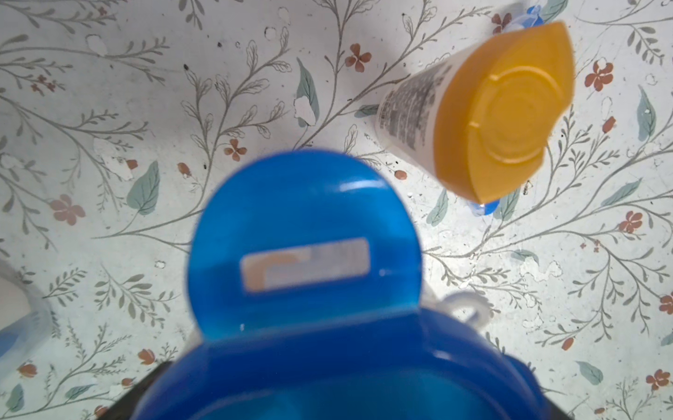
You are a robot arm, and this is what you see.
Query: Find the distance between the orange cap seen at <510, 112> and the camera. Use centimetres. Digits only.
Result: 8.0
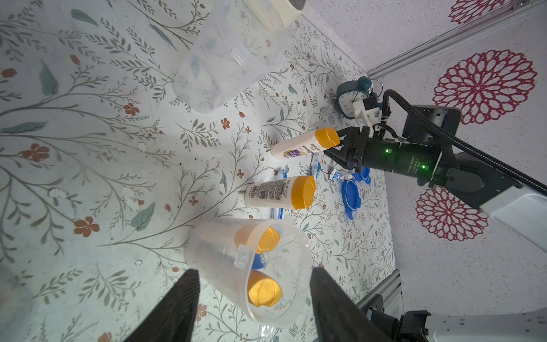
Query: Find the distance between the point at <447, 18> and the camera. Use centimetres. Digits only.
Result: 58.6
